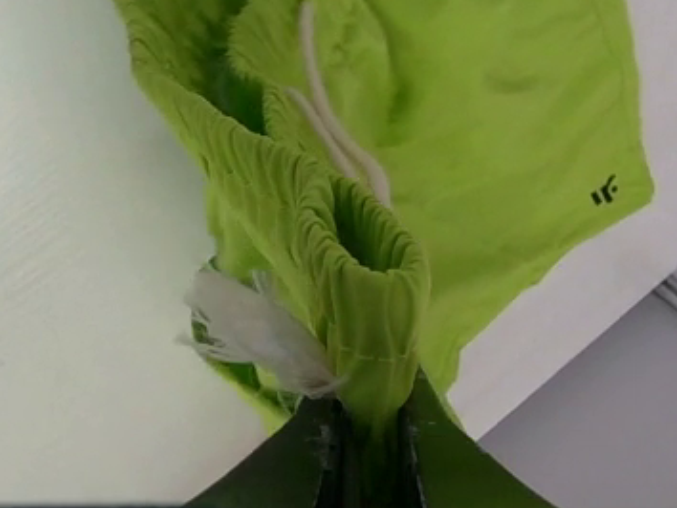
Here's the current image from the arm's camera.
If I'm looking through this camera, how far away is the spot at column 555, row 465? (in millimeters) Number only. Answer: 944
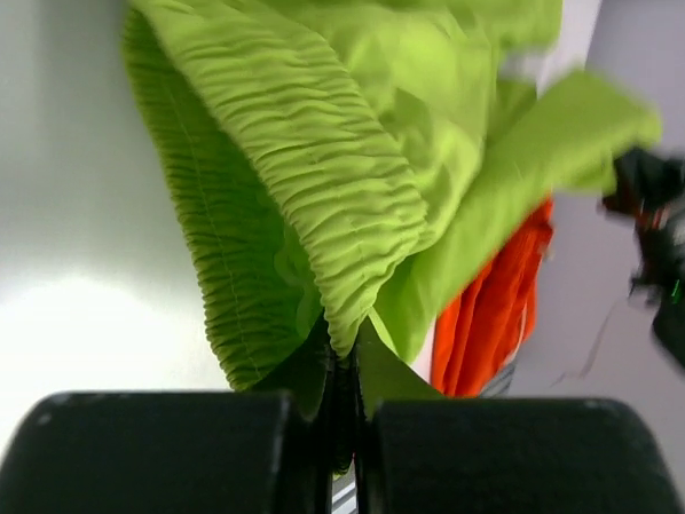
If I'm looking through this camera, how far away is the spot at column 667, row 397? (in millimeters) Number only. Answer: 743
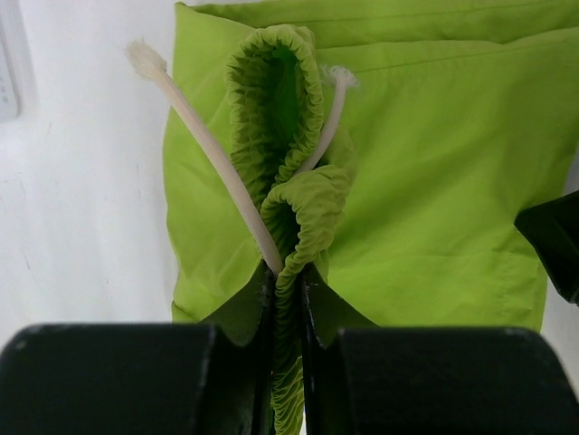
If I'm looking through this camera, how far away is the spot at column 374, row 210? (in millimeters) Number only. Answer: 267
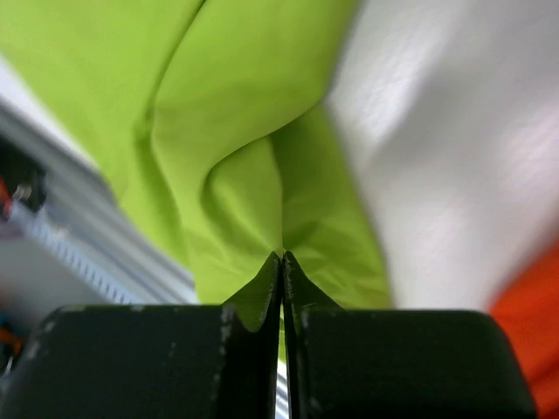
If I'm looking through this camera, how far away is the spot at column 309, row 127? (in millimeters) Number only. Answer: 197
